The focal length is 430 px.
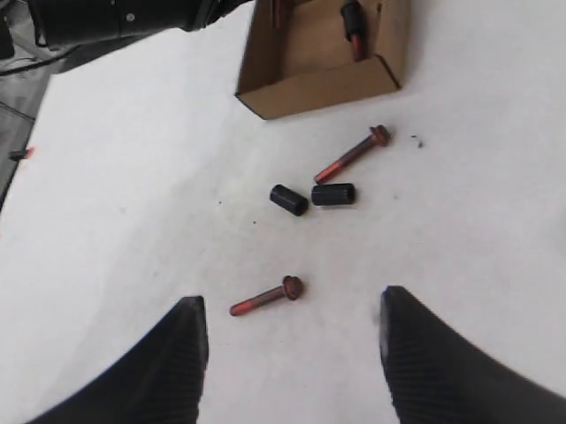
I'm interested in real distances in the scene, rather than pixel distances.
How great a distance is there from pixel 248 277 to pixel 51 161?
0.449 m

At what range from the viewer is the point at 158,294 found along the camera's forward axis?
43.2 cm

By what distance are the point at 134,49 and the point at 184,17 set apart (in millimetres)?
333

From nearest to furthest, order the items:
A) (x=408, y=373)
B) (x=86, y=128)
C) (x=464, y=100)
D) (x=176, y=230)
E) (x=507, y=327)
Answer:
1. (x=408, y=373)
2. (x=507, y=327)
3. (x=464, y=100)
4. (x=176, y=230)
5. (x=86, y=128)

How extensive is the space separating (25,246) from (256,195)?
1.312 feet

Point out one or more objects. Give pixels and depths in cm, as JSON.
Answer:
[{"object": "loose bolt", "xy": [266, 299], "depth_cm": 35.4}]

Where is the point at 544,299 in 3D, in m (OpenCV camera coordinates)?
(0.151, 0.062, 0.257)

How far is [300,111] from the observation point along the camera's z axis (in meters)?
0.407

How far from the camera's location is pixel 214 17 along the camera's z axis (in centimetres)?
37.4

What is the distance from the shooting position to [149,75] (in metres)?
0.608

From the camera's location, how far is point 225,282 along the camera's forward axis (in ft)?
1.286

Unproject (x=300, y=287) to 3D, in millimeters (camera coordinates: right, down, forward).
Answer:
(10, 75, 346)

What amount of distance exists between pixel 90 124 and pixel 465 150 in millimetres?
538

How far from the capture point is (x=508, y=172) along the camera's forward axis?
0.294 metres

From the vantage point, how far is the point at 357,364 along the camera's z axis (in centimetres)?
30.2

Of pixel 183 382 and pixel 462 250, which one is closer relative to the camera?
pixel 183 382

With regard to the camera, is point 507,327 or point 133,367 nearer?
point 133,367

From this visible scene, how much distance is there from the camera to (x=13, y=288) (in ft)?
1.928
